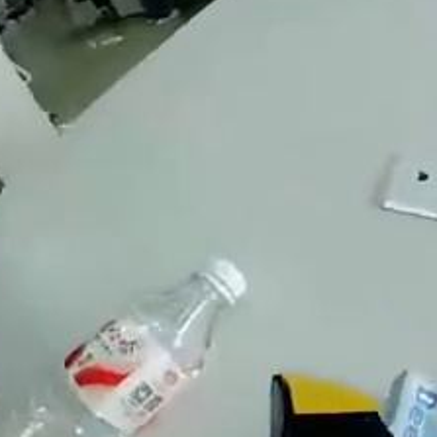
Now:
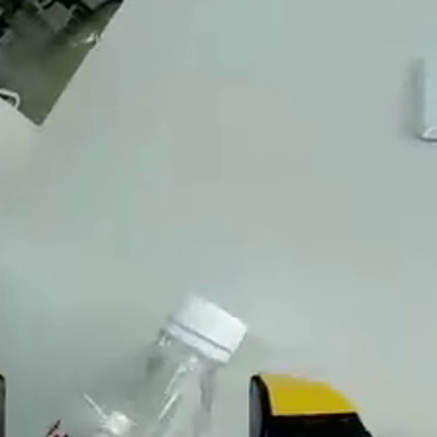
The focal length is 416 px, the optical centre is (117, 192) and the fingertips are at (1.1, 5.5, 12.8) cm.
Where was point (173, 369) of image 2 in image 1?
[201, 297]
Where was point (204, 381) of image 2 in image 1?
[215, 312]
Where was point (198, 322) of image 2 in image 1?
[219, 271]
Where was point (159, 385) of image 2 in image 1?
[190, 305]
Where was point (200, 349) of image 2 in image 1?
[218, 289]
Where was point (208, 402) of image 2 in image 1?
[207, 331]
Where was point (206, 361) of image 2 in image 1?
[221, 298]
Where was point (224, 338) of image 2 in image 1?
[233, 285]
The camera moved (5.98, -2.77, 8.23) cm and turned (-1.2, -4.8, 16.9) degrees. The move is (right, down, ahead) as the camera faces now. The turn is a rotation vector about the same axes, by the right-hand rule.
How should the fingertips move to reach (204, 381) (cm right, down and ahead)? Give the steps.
Match in image 1: (215, 312)
Lens distortion: too large to triangulate
Depth ≈ 14.1 cm
Right of the camera ≈ 3.2 cm
Down from the camera ≈ 7.1 cm
Offset = (right, down, depth) - fingertips = (3.2, 7.1, 14.1) - (1.1, 5.5, 12.8) = (2.1, 1.6, 1.3) cm
Between the fingers? maybe
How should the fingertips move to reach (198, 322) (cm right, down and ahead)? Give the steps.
Match in image 1: (219, 271)
Lens distortion: small
Without the rotation = (219, 271) rotated by (1.2, 4.8, -16.9) degrees = (274, 225)
Parallax in y = 225 - 322 = -97 px
Pixels from centre = 225 - 192 = 33 px
Depth = (focal length × move down - pixels from centre × move ahead) / parallax = (416 × (-2.77) - 33 × 8.23) / (-97) = (-1152.32 - 271.59) / (-97) = -1423.91 / (-97) = 14.7 cm
Right of the camera ≈ 3.0 cm
Down from the camera ≈ 4.8 cm
Offset = (right, down, depth) - fingertips = (3.0, 4.8, 14.7) - (1.1, 5.5, 12.8) = (1.9, -0.7, 1.9) cm
Between the fingers? no
